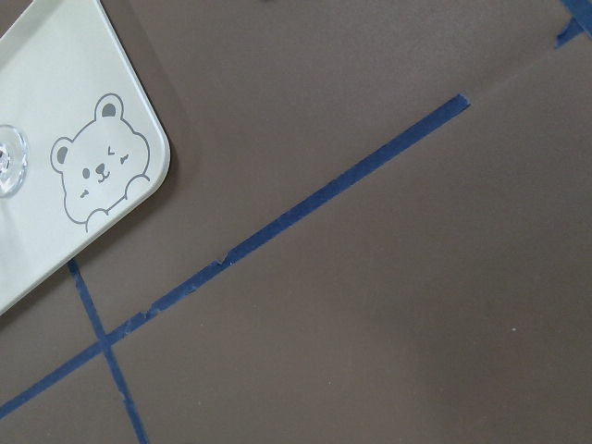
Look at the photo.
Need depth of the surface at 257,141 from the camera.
Roughly 0.302 meters from the viewpoint.
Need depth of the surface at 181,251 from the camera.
Roughly 0.323 meters from the viewpoint.
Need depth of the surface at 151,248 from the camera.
Roughly 0.335 meters from the viewpoint.
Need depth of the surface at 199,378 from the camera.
Roughly 0.313 meters from the viewpoint.
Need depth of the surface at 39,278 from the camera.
Roughly 0.372 meters from the viewpoint.
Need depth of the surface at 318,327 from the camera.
Roughly 0.279 meters from the viewpoint.
